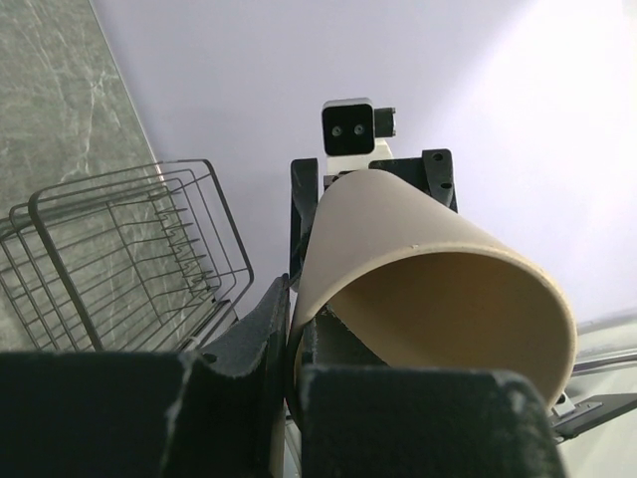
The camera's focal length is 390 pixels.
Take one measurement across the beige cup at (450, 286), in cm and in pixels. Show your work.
True size: about 7.5 cm
Edge pixels: (299, 280), (561, 292)
Size in the image = sqrt((561 - 299)^2 + (292 - 280)^2) = 262 px
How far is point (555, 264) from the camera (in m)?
0.78
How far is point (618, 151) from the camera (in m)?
0.71
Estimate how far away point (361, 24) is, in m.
0.69
